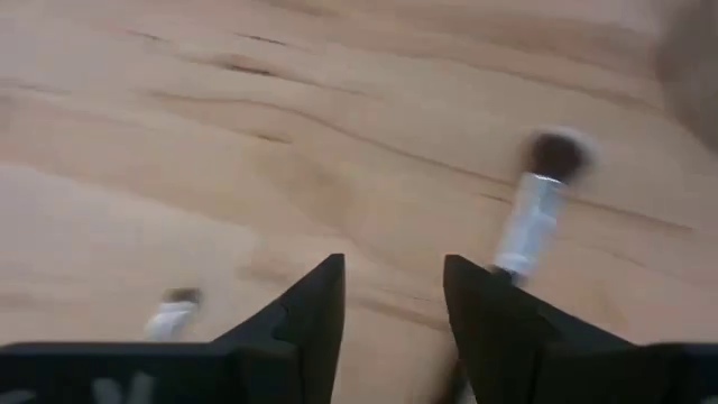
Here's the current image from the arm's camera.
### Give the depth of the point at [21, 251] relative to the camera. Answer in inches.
Looks like 6.3 inches.

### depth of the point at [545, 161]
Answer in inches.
Around 6.9 inches.

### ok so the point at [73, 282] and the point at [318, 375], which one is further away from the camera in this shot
The farther one is the point at [73, 282].

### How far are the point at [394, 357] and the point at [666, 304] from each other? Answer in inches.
approx 4.6 inches

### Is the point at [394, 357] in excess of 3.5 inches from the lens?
yes

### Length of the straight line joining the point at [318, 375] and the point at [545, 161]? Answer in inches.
Estimated: 6.0 inches.

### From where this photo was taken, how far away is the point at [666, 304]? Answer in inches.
Roughly 6.0 inches from the viewpoint.

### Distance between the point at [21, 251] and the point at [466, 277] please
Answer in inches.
It's about 7.5 inches.

